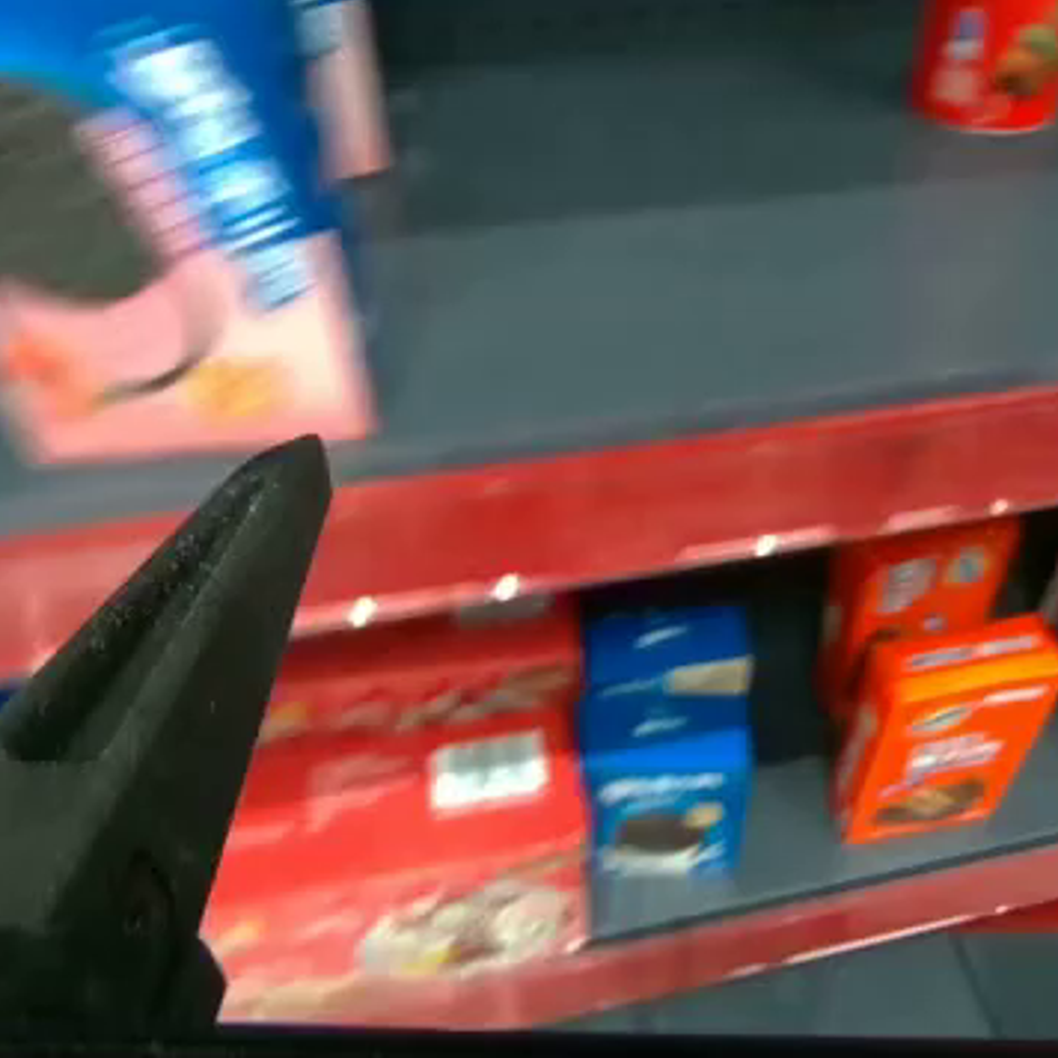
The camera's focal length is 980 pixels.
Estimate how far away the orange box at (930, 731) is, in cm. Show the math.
Physical span ≈ 12.2 cm
Edge pixels: (842, 749), (1050, 708)
Span in pixels = √((1050 − 842)² + (749 − 708)²) = 212 px
Distance = focal length × physical span ÷ span in pixels = 980 × 12.2 ÷ 212 = 56.4 cm
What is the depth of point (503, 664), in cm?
56.9
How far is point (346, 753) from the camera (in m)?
0.55
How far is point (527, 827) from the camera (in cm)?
51.3
